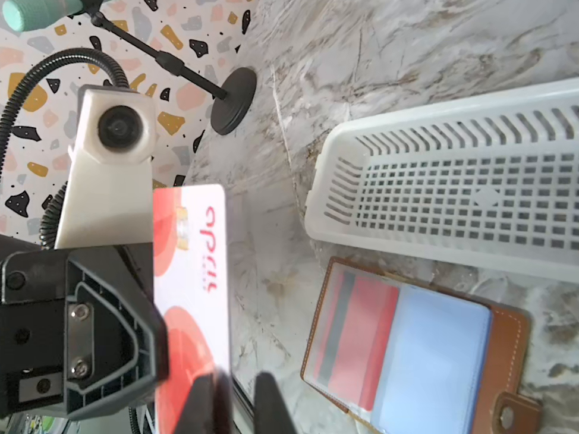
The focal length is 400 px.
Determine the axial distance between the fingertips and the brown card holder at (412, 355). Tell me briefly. 127 mm in the pointing direction.
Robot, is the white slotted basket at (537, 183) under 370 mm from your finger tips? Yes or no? yes
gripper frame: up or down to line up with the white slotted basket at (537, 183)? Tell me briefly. The gripper should go down.
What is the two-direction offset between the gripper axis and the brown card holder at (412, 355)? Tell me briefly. Go 125 mm to the right and 144 mm down.
